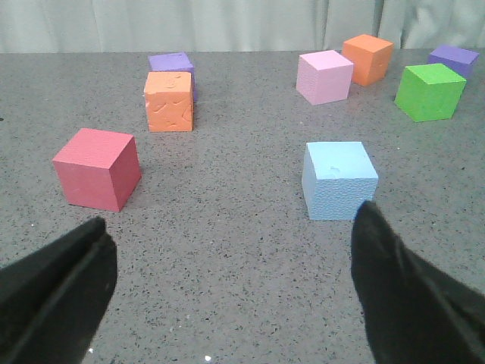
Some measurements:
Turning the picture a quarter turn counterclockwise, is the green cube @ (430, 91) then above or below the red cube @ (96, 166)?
Above

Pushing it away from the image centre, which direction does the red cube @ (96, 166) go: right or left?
Left

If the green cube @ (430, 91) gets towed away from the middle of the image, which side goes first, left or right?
Right

